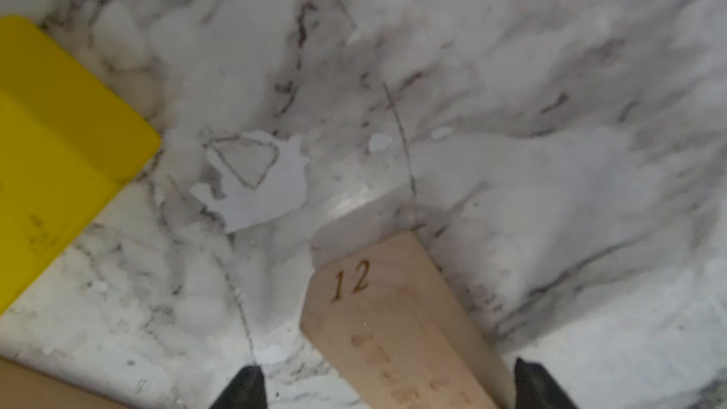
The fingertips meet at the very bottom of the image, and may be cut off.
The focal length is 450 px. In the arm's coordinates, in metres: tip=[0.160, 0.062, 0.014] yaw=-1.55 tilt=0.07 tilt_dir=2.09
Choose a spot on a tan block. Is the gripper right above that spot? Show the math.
Tan block: at (418, 387)
Spot straight below the gripper: (385, 341)
Offset right in the image ≈ 0.007 m
Offset up in the image ≈ 0.008 m, ignoring height (the point only appears below the landing spot because of the viewpoint)
Image right, in the arm's axes = (cos(yaw), sin(yaw)) = (cos(-1.55), sin(-1.55)) = (0.021, -1.000)
Image up, in the arm's axes = (-sin(yaw), cos(yaw)) = (1.000, 0.021)
Move = offset right × image right + offset up × image up = 0.007 × (0.021, -1.000) + 0.008 × (1.000, 0.021) = (0.008, -0.007) m
Target = tip + move = (0.160, 0.062) + (0.008, -0.007) = (0.168, 0.055) m
Length of the move = √(0.008² + (-0.007)²) = 0.011 m
Lined up (within 0.02 m)? 0.011 < 0.02, so yes
